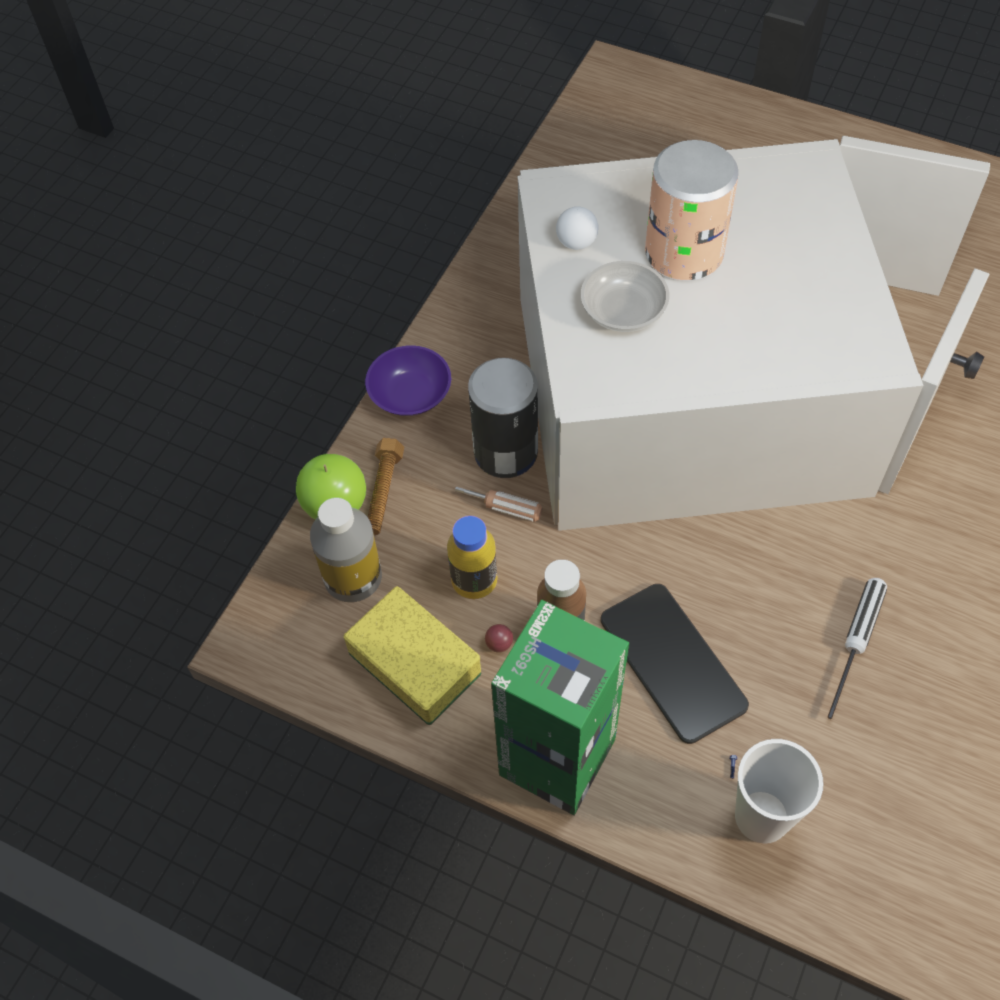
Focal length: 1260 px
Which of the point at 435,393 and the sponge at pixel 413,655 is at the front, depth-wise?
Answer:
sponge at pixel 413,655
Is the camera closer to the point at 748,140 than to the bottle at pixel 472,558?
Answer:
no
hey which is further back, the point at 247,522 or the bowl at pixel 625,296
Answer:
point at 247,522
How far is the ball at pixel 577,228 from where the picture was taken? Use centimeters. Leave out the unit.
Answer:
116
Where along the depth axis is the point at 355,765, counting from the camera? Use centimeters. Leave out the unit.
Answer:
209
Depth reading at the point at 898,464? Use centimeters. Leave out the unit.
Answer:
121
